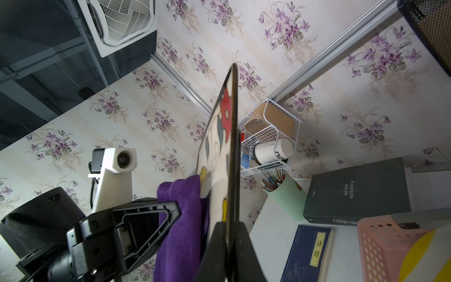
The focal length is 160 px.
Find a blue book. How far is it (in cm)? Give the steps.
Pixel: (309, 256)
Edge pixels: (290, 251), (329, 260)
Apparent size = √((329 − 290)² + (260 − 251)²) = 40 px
True size ≈ 12.7 cm
Distance = focal length × true size / apparent size = 160 × 12.7 / 40 = 50.8 cm
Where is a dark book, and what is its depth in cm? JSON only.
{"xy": [353, 193], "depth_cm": 46.9}
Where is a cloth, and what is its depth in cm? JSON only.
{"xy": [182, 248], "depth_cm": 15.8}
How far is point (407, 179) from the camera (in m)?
0.390
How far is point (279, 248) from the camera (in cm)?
58.7
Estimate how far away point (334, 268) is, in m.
0.413
